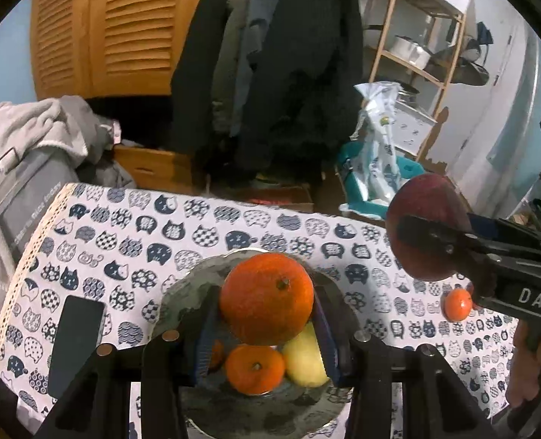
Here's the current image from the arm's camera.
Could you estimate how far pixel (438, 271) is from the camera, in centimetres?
Close to 11.3 centimetres.
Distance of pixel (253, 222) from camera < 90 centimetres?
yes
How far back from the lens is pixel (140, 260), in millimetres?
Looks like 306 millimetres.
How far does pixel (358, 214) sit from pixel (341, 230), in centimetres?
Somewhere around 17.1 centimetres.
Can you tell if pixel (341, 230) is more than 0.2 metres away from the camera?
yes
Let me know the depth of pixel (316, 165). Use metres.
0.796 metres, roughly.
